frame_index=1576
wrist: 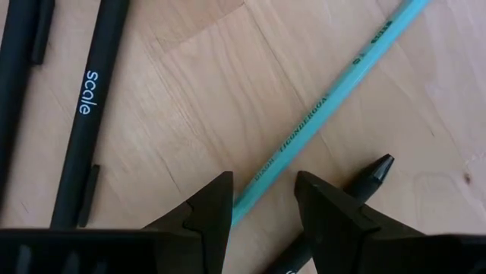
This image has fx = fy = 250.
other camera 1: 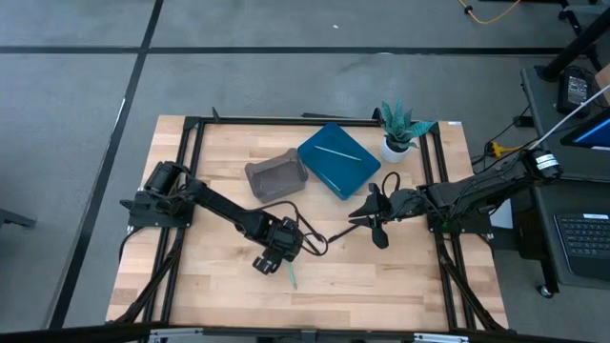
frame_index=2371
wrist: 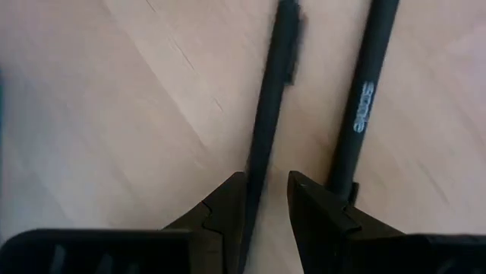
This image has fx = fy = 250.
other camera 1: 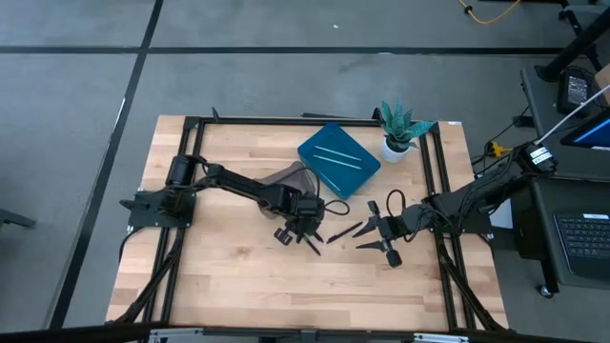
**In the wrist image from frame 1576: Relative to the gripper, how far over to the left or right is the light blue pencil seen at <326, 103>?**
About 2.2 cm to the right.

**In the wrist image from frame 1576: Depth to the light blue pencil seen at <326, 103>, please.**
The camera is 9.8 cm from the light blue pencil seen at <326, 103>.

